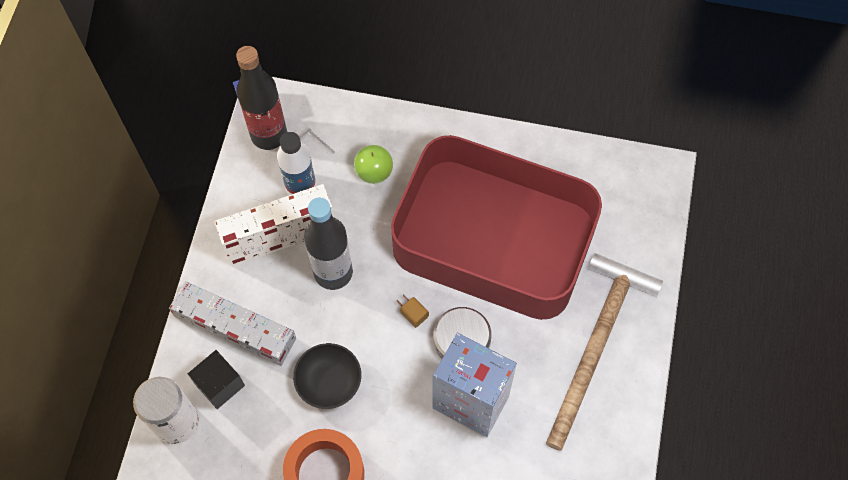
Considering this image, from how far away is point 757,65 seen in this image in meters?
2.563

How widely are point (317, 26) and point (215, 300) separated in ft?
3.713

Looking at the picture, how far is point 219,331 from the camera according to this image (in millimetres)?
1630

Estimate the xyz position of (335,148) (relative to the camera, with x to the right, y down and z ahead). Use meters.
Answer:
(-0.142, -0.147, 1.792)

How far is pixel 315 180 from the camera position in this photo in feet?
5.747

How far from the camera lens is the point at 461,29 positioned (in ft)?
8.556

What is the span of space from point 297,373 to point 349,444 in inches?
5.51

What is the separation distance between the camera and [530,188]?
1.757 metres

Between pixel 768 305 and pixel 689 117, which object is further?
pixel 689 117

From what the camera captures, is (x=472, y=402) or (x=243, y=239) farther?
(x=243, y=239)

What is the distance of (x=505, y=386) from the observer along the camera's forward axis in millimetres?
1477

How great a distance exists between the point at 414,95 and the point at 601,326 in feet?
3.423

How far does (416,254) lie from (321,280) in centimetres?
15.3

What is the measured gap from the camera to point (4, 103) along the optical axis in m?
1.669

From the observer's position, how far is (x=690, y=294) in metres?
2.342

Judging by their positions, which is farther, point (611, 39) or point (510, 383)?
point (611, 39)

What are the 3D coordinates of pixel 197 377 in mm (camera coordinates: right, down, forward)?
(-321, 195, 1587)
